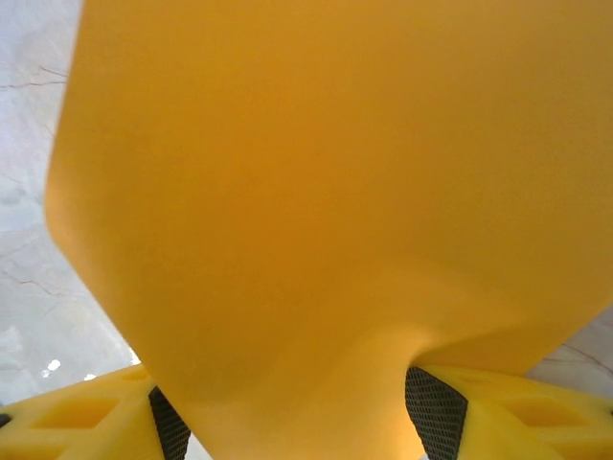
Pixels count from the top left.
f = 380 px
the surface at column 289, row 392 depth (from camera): 9.1 centimetres
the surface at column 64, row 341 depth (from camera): 15.6 centimetres
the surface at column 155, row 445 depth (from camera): 7.2 centimetres
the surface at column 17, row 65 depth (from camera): 9.2 centimetres
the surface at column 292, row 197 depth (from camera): 7.2 centimetres
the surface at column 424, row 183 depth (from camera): 6.4 centimetres
